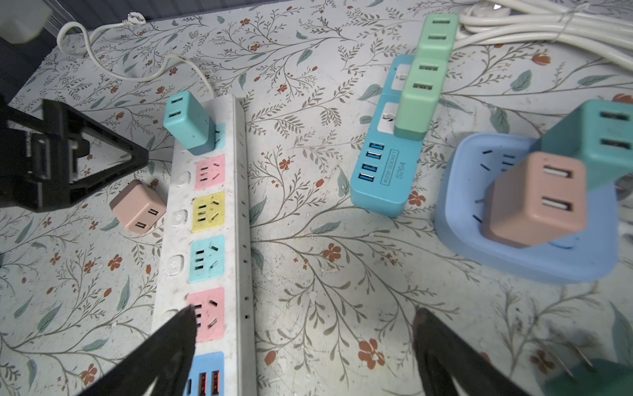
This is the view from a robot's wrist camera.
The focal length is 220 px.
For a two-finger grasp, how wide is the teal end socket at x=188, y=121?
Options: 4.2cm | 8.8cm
4.2cm
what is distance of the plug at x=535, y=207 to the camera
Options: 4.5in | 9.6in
4.5in
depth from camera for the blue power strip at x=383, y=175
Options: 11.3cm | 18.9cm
18.9cm
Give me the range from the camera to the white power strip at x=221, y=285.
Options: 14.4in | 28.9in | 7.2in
7.2in
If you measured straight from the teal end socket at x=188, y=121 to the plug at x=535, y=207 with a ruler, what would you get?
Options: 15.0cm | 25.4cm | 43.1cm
25.4cm
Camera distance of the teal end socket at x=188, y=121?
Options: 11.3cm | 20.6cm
20.6cm
